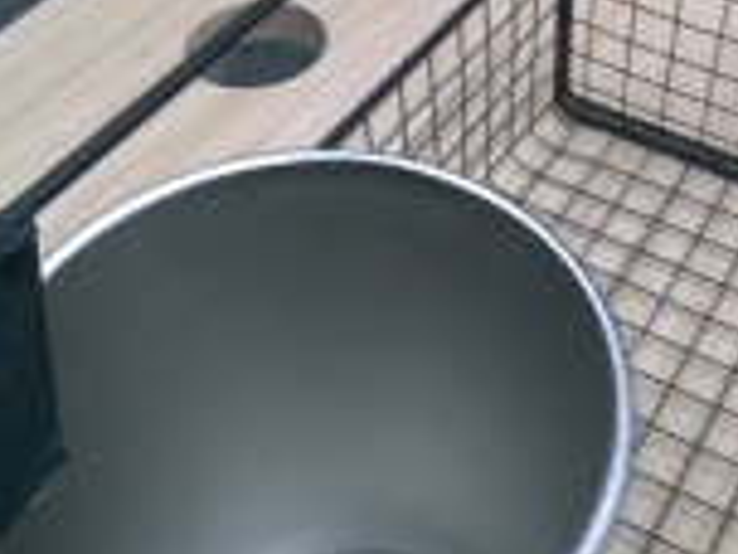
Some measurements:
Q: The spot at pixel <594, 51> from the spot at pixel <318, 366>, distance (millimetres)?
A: Looks like 206 mm.
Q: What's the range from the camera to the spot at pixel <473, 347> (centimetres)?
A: Looks like 17.4 cm.
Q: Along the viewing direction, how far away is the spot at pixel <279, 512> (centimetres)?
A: 22.1 cm or so.
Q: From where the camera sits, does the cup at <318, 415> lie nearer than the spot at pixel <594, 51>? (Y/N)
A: Y
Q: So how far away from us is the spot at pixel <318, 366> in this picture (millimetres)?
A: 192 mm or so.
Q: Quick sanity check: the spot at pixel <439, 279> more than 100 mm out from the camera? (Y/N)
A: Y
